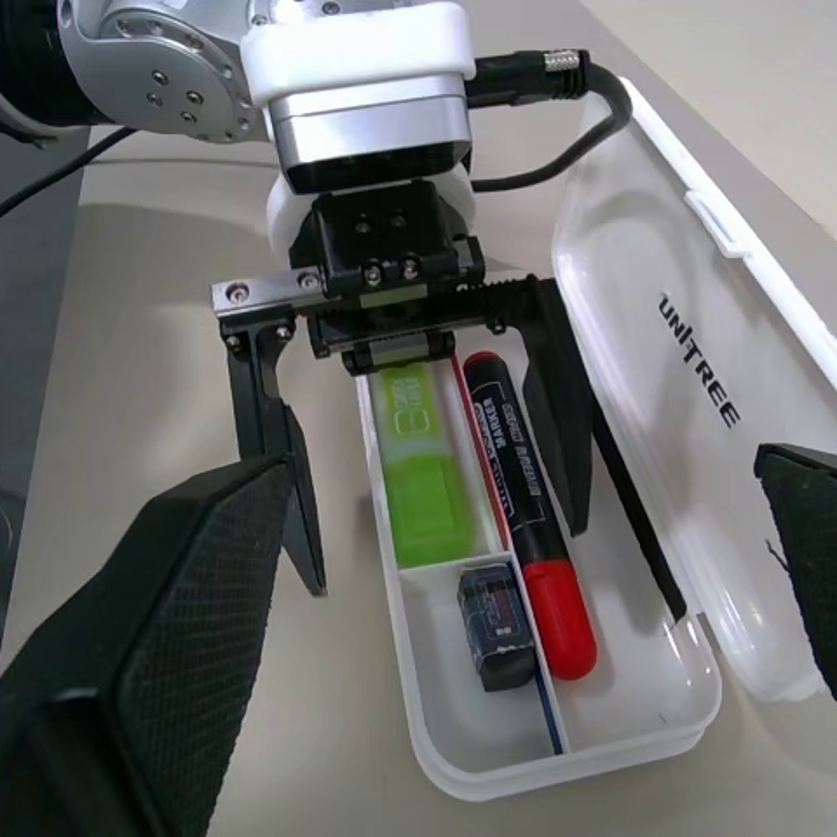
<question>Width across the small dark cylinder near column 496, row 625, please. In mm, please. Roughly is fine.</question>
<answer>18 millimetres</answer>
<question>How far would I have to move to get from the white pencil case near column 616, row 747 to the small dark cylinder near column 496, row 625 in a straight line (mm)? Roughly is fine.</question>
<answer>44 millimetres</answer>
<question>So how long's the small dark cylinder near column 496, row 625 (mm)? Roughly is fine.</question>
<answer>36 millimetres</answer>
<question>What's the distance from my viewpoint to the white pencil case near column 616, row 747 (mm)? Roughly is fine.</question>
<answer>175 millimetres</answer>
